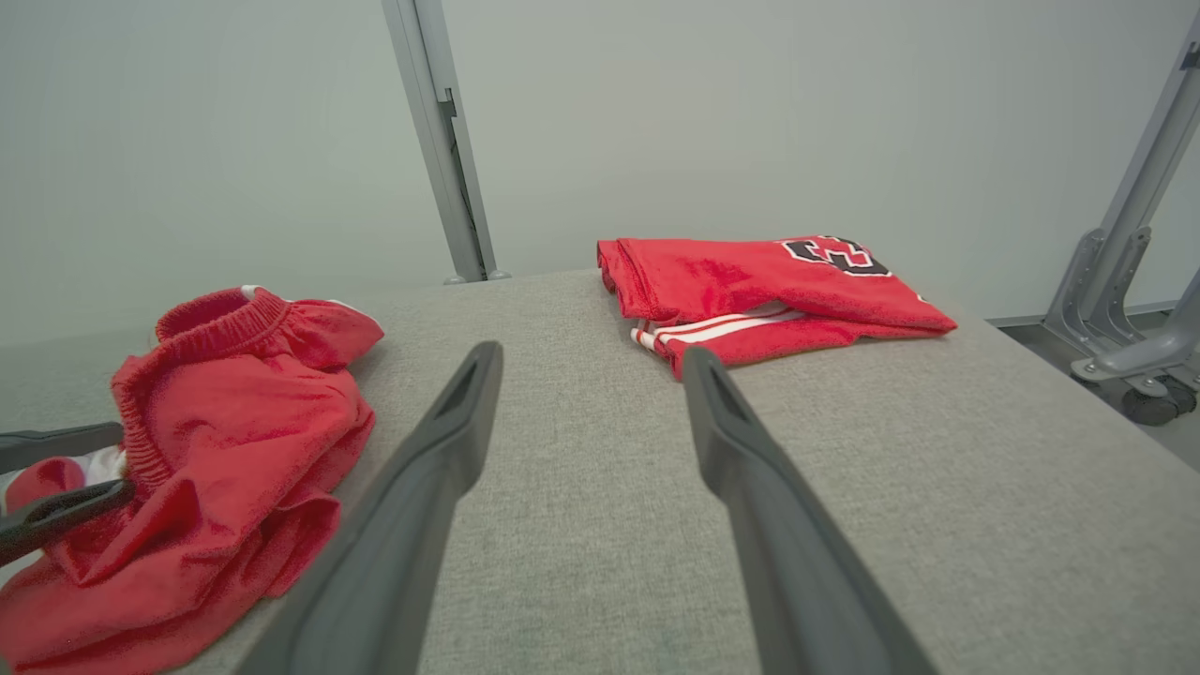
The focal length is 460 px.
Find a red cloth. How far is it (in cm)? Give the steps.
Pixel: (760, 301)
Edge pixels: (620, 308), (929, 304)
Size in the image = sqrt((929 - 620)^2 + (308 - 304)^2) = 309 px
True size: about 20.4 cm
Distance = focal length * true size / size in the image = 460 * 20.4 / 309 = 30.4 cm
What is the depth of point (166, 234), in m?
0.645
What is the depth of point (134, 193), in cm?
61.1
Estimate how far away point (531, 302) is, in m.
0.368
